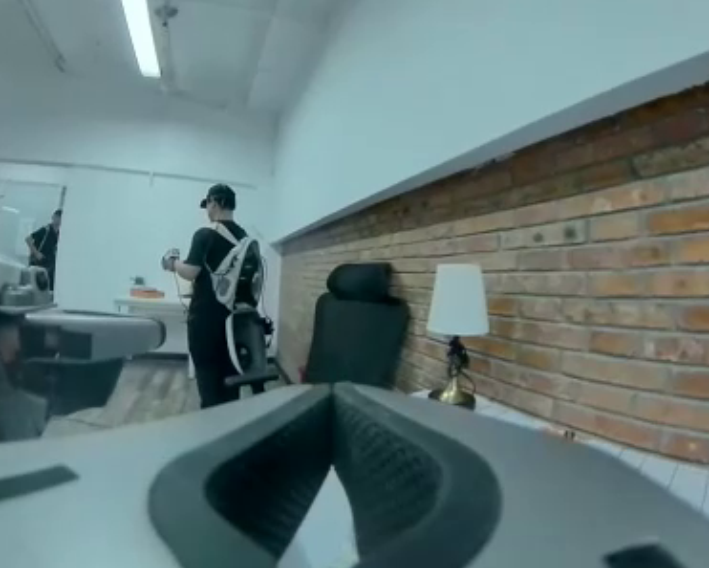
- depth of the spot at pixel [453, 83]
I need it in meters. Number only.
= 0.710
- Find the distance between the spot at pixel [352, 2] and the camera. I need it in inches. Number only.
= 54.3
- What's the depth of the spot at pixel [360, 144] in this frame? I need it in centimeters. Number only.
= 127.2
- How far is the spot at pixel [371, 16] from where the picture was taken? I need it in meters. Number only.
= 1.154
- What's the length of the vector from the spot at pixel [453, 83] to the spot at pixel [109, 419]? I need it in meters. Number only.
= 2.671
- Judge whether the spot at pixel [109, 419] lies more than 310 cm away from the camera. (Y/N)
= N
